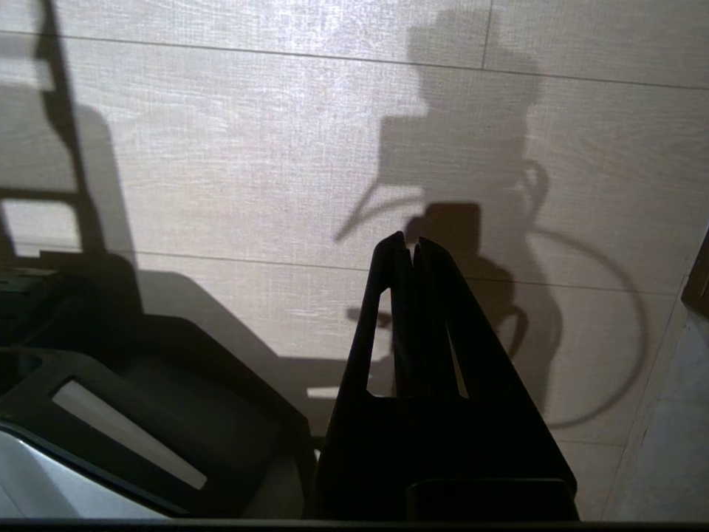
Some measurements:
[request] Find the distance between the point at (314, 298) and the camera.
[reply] Somewhere near 50.6 centimeters.
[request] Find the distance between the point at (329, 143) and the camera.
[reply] Somewhere near 44.6 centimeters.
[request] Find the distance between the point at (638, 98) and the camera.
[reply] Somewhere near 41.3 centimeters.
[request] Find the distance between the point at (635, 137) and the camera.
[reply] Somewhere near 42.5 centimeters.
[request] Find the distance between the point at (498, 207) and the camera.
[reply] Somewhere near 45.7 centimeters.
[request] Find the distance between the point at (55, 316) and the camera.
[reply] Somewhere near 43.4 centimeters.
